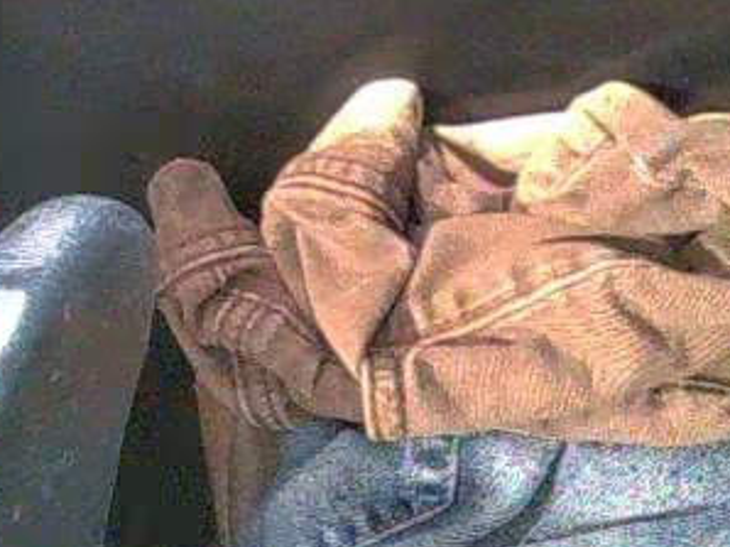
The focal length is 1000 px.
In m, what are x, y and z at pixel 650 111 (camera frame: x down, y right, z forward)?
(-0.036, 0.064, 0.219)

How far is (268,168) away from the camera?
10.80 inches

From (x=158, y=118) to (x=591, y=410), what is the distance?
131mm

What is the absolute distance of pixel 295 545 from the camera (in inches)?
9.78

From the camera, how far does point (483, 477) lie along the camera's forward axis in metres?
0.229

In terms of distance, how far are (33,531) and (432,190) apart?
0.197 metres

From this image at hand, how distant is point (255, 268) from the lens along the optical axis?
10.30 inches

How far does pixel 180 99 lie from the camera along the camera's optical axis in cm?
25.7

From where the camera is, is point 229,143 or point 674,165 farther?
point 229,143

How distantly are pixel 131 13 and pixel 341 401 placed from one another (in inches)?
4.18

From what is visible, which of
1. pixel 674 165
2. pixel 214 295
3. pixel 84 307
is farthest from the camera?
pixel 214 295

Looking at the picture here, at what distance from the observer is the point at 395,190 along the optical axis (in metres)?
0.252

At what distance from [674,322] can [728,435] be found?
27mm

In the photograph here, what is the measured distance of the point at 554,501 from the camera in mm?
230

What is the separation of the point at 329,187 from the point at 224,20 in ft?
0.159

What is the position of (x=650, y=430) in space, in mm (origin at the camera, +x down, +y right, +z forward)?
(34, 63, 223)

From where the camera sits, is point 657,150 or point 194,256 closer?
point 657,150

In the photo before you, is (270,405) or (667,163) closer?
(667,163)

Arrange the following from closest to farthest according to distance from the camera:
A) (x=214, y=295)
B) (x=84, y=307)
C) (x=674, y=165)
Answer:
(x=84, y=307) → (x=674, y=165) → (x=214, y=295)

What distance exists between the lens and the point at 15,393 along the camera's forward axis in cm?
7.0

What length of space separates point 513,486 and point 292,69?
0.114 m

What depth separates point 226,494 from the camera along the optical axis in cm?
33.2

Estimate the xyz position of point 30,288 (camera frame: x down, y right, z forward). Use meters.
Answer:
(0.001, -0.026, 0.079)
